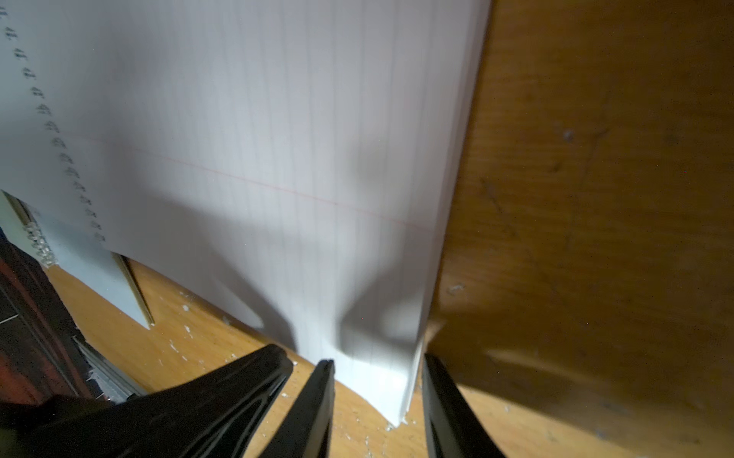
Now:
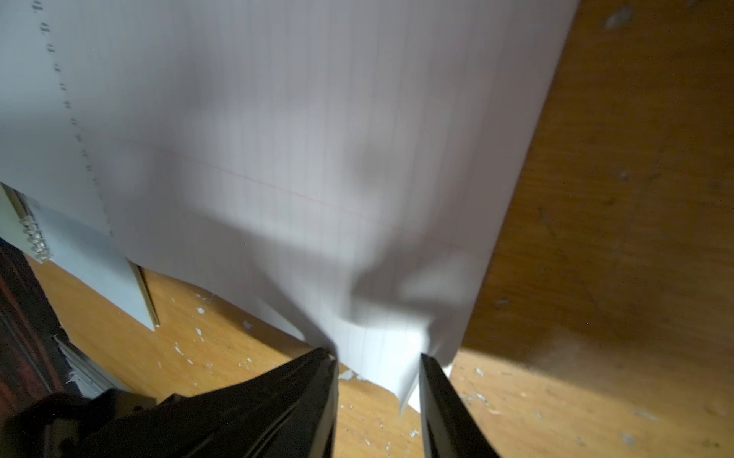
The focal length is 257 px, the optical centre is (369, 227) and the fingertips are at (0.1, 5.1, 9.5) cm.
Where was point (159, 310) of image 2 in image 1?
[152, 309]
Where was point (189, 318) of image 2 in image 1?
[177, 316]
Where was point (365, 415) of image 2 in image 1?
[342, 409]
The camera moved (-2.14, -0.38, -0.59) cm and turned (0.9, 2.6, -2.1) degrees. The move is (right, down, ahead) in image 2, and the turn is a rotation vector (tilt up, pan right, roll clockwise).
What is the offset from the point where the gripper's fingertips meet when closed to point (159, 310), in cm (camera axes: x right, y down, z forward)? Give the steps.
In image 1: (152, 309)
Lens distortion: small
With the camera's turn undone = (152, 309) rotated by (-0.9, -2.6, 2.1) degrees = (127, 308)
Parallax in x = 127 − 159 = -32 px
Pixels from centre = 127 − 369 = -242 px
Depth = (focal length × move right − pixels from centre × move ahead) ÷ parallax = (257 × (-2.14) − (-242) × (-0.59)) ÷ (-32) = (-549.98 − 142.78) ÷ (-32) = -692.76 ÷ (-32) = 21.6 cm
Right of the camera ≈ -17.7 cm
Down from the camera ≈ 6.6 cm
Offset = (right, down, depth) − fingertips = (-17.7, 6.6, 21.6) − (0.1, 5.1, 9.5) = (-17.8, 1.5, 12.1) cm
If I closed now, would that point be between the fingertips? no
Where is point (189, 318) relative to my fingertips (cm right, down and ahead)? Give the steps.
In image 1: (177, 316)
Lens distortion: small
With the camera's turn undone = (177, 316) rotated by (-0.9, -2.6, 2.1) degrees = (154, 316)
Parallax in x = 154 − 189 = -35 px
Pixels from centre = 154 − 369 = -215 px
Depth = (focal length × move right − pixels from centre × move ahead) ÷ parallax = (257 × (-2.14) − (-215) × (-0.59)) ÷ (-35) = (-549.98 − 126.85) ÷ (-35) = -676.83 ÷ (-35) = 19.3 cm
Right of the camera ≈ -13.6 cm
Down from the camera ≈ 6.4 cm
Offset = (right, down, depth) − fingertips = (-13.6, 6.4, 19.3) − (0.1, 5.1, 9.5) = (-13.7, 1.3, 9.8) cm
If I closed now, would that point be between the fingertips? no
